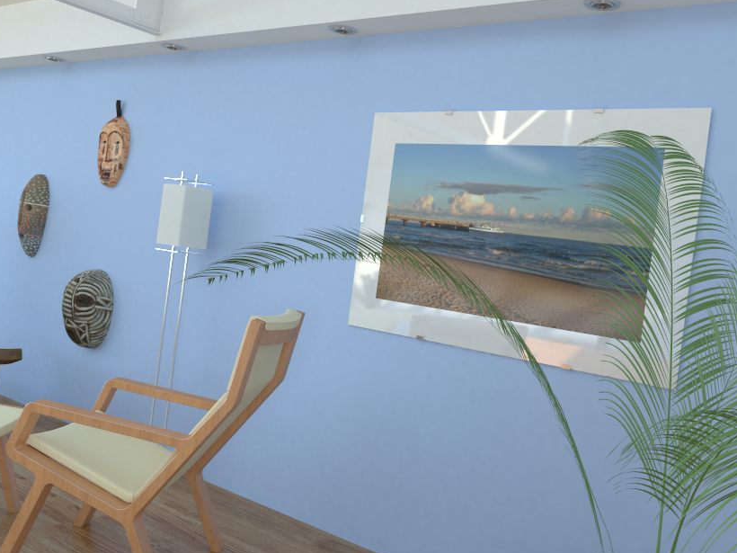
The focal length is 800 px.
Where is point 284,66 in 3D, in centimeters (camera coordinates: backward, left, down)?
(-385, 41, -102)

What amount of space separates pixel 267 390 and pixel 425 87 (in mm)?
1405

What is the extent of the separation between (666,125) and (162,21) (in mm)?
2686

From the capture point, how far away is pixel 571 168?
9.49 feet

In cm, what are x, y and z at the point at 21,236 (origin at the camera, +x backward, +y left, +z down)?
(-515, 224, -26)

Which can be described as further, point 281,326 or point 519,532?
point 519,532

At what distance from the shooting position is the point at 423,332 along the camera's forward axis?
3.25 m

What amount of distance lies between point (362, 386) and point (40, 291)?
2669 mm

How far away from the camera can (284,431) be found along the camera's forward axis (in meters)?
3.71

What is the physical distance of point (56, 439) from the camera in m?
2.81

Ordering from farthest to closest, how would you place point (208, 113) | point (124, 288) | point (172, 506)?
1. point (124, 288)
2. point (208, 113)
3. point (172, 506)

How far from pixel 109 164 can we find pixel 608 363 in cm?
316

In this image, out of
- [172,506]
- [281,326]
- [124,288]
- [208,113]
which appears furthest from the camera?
[124,288]

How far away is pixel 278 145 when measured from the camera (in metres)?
3.85

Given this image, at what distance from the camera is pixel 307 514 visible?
3594 millimetres

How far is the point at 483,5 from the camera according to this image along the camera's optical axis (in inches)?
116

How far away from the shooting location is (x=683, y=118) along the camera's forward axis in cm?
265

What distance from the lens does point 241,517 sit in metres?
3.57

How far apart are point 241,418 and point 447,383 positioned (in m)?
0.82

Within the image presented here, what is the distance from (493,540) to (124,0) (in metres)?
3.39

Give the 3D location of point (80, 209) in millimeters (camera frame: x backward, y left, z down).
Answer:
(-4875, 1759, -407)

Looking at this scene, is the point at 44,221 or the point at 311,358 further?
the point at 44,221

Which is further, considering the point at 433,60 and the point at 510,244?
the point at 433,60
